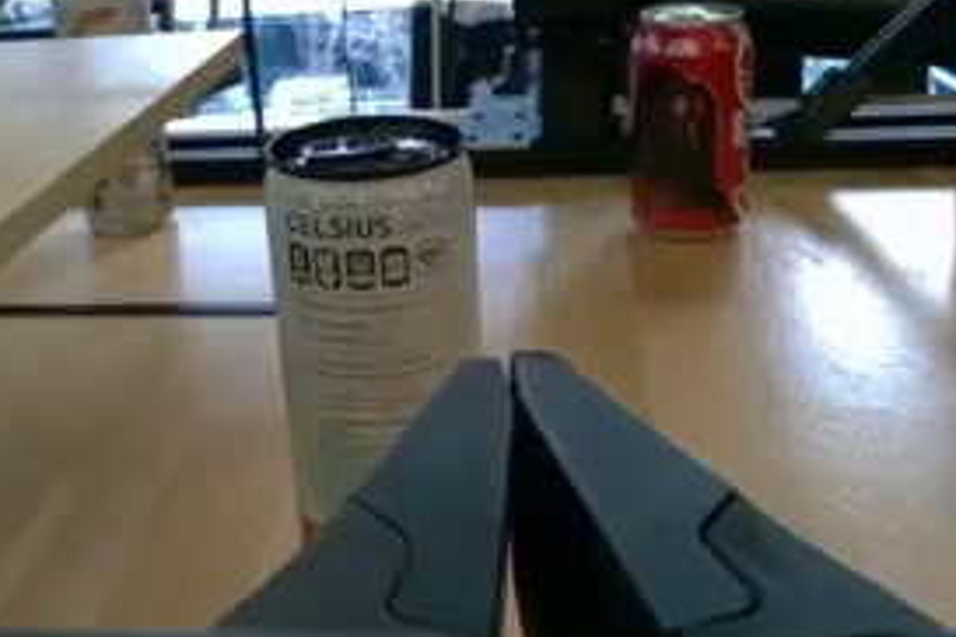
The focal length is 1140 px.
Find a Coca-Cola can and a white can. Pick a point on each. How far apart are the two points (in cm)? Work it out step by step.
Coca-Cola can: pixel (691, 47), depth ≈ 59.1 cm
White can: pixel (99, 1), depth ≈ 66.1 cm
Offset across the image ≈ 32.8 cm
Depth offset = 66.1 - 59.1 = 7.0 cm
Distance = √(offset across the image² + depth offset²) = √(32.8² + 7.0²) = 33.5 cm
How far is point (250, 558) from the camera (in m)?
0.387
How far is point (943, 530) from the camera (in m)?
0.374
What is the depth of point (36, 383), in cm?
52.5
